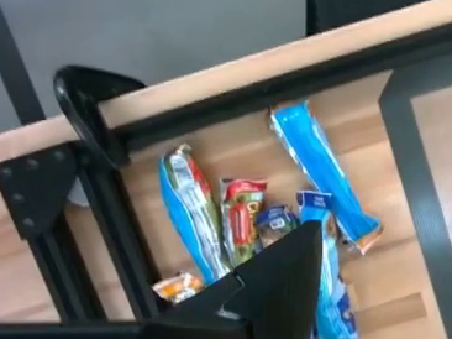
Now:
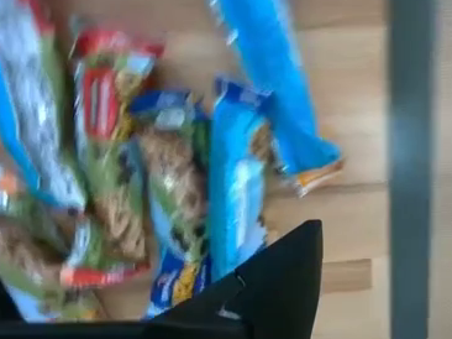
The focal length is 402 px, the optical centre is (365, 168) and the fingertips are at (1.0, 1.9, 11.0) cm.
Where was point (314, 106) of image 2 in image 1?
[357, 196]
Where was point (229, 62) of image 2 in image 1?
[303, 183]
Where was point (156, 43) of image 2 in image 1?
[262, 183]
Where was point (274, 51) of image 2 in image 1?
[327, 170]
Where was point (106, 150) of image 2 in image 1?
[246, 250]
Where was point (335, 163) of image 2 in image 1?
[378, 229]
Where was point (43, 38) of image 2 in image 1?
[206, 196]
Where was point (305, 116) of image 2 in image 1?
[353, 204]
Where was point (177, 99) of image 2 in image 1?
[279, 211]
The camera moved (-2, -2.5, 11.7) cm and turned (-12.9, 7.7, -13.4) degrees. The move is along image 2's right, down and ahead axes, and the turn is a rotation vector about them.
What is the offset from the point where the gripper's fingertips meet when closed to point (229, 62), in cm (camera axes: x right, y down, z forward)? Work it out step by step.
In image 1: (303, 183)
Lens distortion: small, but the point shifts too little to triangulate reliably
Estimated depth ≈ 19.3 cm
Right of the camera = (x - centre x) * depth / focal length = (229 - 365) * 19.3 / 402 = -6.5 cm
Down from the camera = (y - centre y) * depth / focal length = (62 - 168) * 19.3 / 402 = -5.1 cm
From the fingertips = (right, down, depth) - fingertips = (-6.5, -5.1, 19.3) - (1.0, 1.9, 11.0) = (-7.5, -7.0, 8.3) cm
Is that point where the fingertips would close? no
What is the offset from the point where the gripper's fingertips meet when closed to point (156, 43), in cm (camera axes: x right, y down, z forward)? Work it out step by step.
In image 1: (262, 183)
Lens distortion: too large to triangulate
Estimated depth ≈ 17.9 cm
Right of the camera = (x - centre x) * depth / focal length = (156 - 365) * 17.9 / 402 = -9.3 cm
Down from the camera = (y - centre y) * depth / focal length = (43 - 168) * 17.9 / 402 = -5.6 cm
From the fingertips = (right, down, depth) - fingertips = (-9.3, -5.6, 17.9) - (1.0, 1.9, 11.0) = (-10.3, -7.5, 6.9) cm
Is that point where the fingertips would close? no
